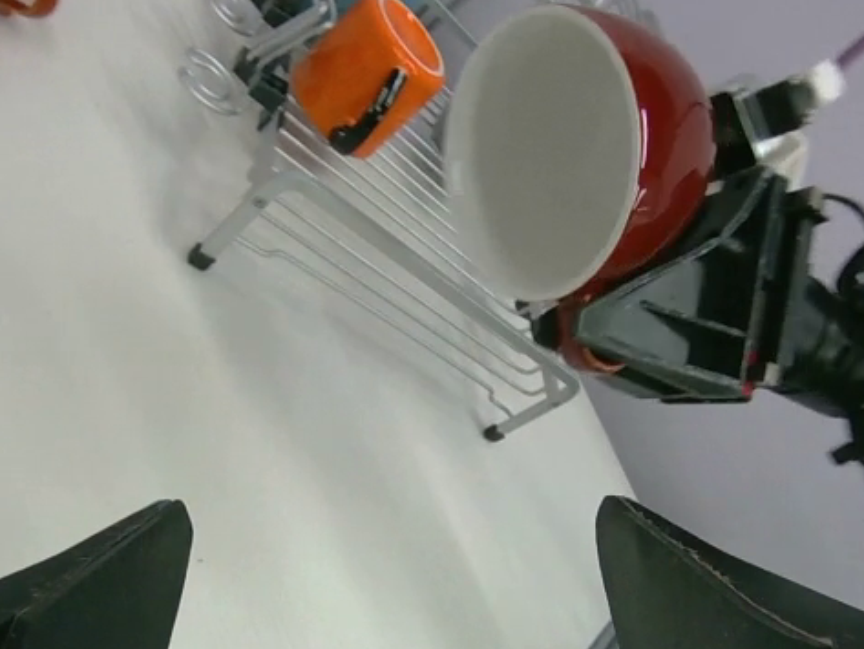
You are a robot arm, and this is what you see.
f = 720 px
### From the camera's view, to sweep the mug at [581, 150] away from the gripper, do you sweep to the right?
Yes.

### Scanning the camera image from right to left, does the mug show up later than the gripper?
No.

